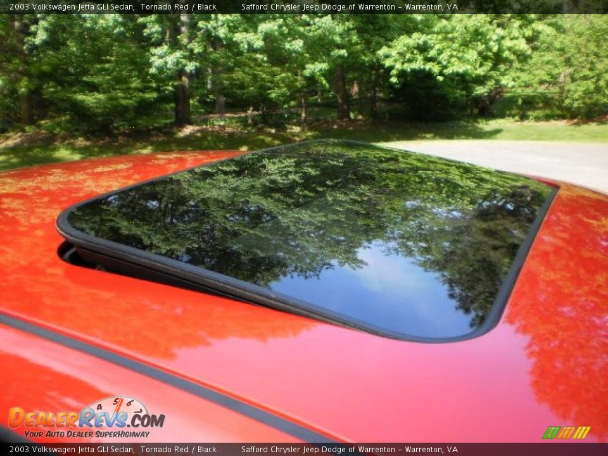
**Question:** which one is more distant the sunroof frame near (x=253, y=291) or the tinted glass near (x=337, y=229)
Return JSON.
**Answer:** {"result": "tinted glass"}

